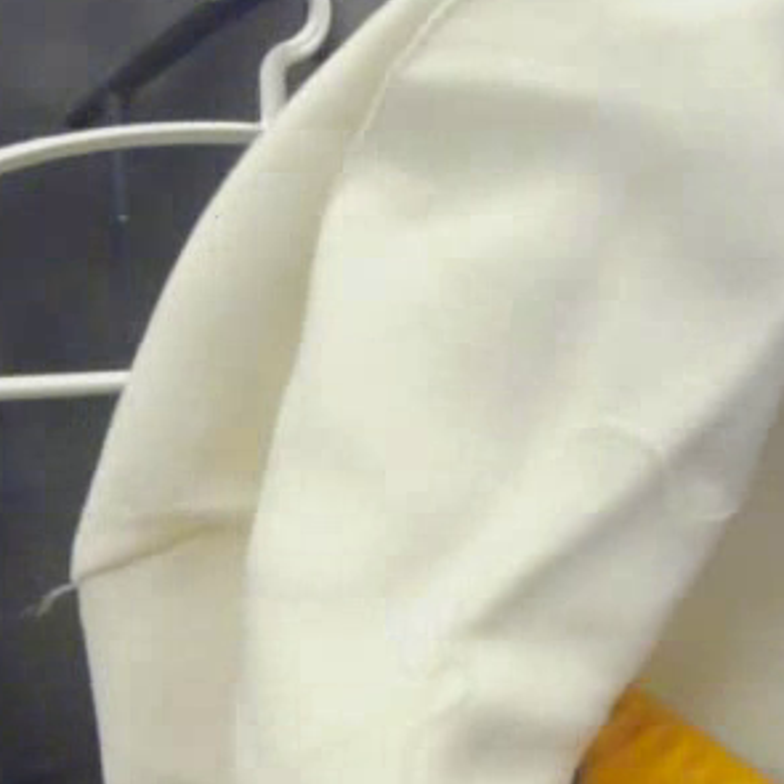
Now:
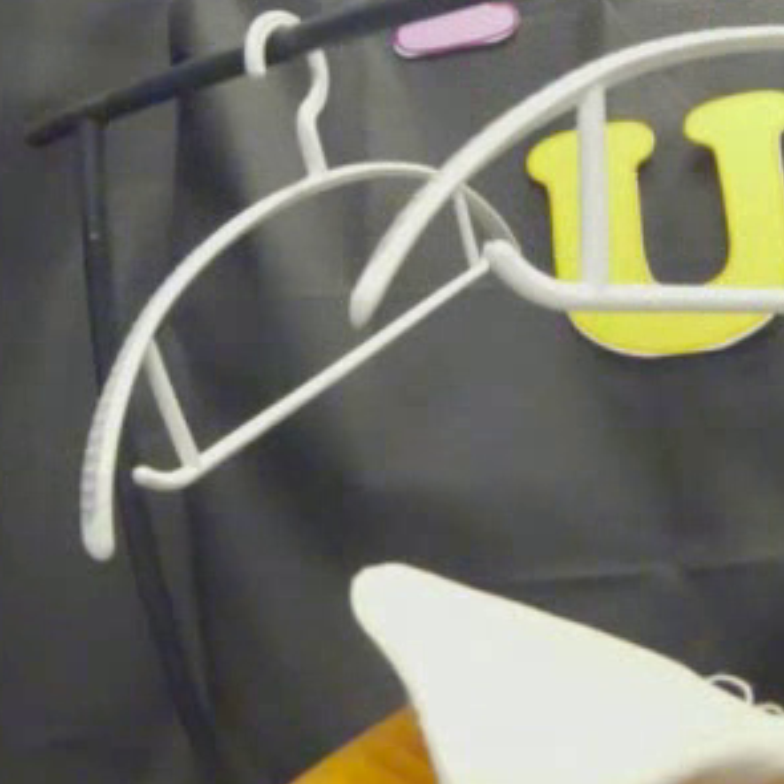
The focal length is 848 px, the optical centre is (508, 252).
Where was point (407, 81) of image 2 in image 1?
hidden
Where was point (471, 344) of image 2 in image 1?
hidden
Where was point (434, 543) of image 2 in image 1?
hidden
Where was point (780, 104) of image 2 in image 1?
out of view
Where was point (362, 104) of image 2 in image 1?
hidden
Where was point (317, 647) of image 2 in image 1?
hidden
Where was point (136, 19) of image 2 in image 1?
out of view
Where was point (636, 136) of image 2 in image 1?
out of view
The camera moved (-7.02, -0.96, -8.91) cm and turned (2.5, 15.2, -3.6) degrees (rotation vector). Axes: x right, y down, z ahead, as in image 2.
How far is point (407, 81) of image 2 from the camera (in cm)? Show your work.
In image 1: hidden, so can't triangulate
Depth by eye ≈ 110.7 cm
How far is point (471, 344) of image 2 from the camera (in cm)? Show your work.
In image 1: hidden, so can't triangulate
Depth by eye ≈ 92.5 cm
